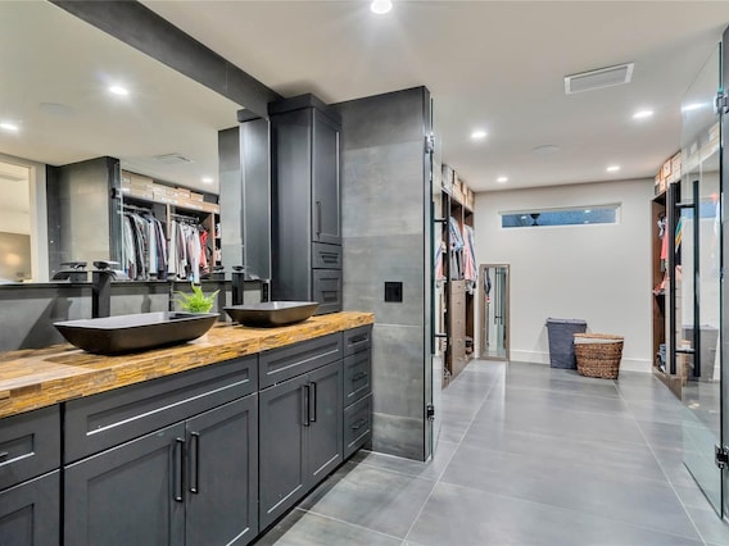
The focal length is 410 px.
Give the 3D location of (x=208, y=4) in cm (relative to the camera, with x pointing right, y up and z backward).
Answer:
(-72, 124, -186)

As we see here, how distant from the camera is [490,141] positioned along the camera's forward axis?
13.0ft

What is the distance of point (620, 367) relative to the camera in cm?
566

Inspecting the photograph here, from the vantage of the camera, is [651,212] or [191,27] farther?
[651,212]

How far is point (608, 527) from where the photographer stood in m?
2.13

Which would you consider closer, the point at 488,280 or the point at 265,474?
the point at 265,474

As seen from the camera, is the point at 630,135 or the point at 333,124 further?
the point at 630,135

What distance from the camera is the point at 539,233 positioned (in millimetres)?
6101

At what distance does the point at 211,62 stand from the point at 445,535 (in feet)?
9.17

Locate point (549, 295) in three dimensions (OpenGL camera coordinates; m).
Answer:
(2.68, -0.33, -6.04)

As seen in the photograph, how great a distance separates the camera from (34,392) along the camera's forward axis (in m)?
1.00

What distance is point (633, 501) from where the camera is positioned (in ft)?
7.82

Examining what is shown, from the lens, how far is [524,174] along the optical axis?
5290 millimetres

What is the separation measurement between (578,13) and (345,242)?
1.86 metres

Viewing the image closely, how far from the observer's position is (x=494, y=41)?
2.23 metres

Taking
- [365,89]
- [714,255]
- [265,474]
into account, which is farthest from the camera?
[365,89]

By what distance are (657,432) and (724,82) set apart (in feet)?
8.75

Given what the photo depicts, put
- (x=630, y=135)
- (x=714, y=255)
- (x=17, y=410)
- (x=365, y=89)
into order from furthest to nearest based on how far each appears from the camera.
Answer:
(x=630, y=135)
(x=365, y=89)
(x=714, y=255)
(x=17, y=410)

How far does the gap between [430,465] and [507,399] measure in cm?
183

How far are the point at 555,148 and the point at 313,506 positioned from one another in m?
3.87

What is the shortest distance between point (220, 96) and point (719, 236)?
286 centimetres

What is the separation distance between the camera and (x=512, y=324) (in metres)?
6.21

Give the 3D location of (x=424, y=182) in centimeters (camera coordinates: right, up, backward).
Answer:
(40, 62, -280)
